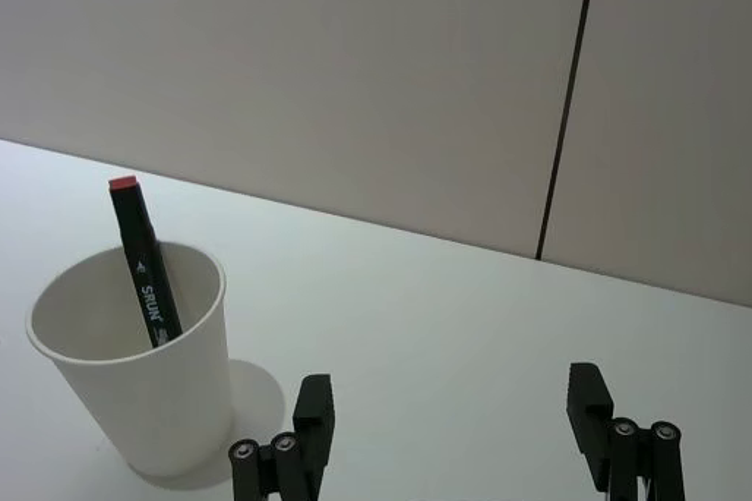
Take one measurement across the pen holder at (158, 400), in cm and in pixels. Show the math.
Real size ≈ 12.8 cm
Edges: (89, 258), (229, 433)
Apparent size = √((229 − 89)² + (433 − 258)²) = 224 px
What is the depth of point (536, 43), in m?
0.399
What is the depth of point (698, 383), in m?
0.408
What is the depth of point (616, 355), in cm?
42.4
